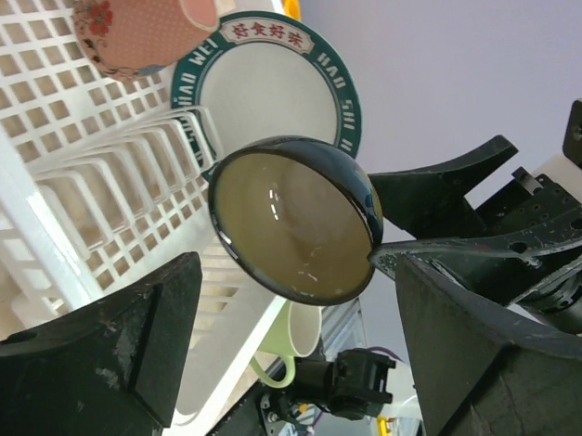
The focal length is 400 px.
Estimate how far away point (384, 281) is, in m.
0.863
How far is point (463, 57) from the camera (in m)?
0.693
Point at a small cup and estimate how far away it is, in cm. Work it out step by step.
Position in the image: (295, 209)
Edges: (208, 197), (381, 239)
Span in pixels = sqrt((381 - 208)^2 + (239 - 197)^2) = 178 px
Real span: about 11.5 cm
Depth = focal length * real span / span in pixels = 400 * 11.5 / 178 = 25.8 cm
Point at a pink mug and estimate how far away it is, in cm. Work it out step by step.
Position in the image: (139, 27)
Edges: (77, 35), (208, 35)
Span in pixels = 208 - 77 = 131 px
Real span: about 11.2 cm
Depth = focal length * real span / span in pixels = 400 * 11.2 / 131 = 34.2 cm
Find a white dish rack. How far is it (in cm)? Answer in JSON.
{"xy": [27, 134], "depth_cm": 29.8}
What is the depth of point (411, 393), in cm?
51.7
